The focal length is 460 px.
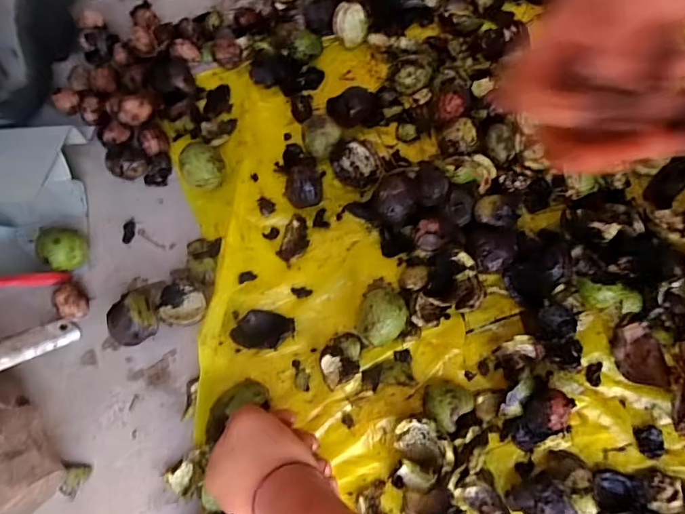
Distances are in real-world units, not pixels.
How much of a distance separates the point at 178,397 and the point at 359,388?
0.162m

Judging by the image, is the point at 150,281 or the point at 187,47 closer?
the point at 150,281

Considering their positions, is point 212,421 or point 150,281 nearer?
point 212,421

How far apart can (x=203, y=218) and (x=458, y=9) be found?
397mm

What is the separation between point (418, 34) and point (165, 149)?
321 millimetres

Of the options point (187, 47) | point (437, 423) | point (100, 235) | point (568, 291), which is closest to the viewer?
point (437, 423)

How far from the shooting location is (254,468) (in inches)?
12.29

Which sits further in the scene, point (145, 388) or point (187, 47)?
point (187, 47)

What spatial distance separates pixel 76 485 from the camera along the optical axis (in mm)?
382

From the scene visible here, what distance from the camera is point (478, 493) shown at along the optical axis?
1.180 ft

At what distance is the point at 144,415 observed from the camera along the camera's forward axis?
1.327ft

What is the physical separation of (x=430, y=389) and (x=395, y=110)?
298 millimetres

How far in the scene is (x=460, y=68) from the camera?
1.643 feet

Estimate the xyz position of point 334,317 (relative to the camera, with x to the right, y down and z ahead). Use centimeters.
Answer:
(-0.7, 5.6, 42.7)

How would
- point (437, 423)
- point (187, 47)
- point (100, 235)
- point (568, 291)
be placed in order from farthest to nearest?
point (187, 47)
point (100, 235)
point (568, 291)
point (437, 423)

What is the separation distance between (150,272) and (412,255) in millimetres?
257

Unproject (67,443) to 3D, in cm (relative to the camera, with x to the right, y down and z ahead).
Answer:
(-23.9, 16.2, 39.6)

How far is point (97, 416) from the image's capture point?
15.94 inches

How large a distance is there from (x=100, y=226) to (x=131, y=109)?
4.89 inches

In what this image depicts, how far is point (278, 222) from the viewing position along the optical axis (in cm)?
46.1

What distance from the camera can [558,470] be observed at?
0.364 m

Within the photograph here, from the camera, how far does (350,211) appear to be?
44.7cm

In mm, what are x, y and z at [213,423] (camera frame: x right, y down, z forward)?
(-110, 141, 387)
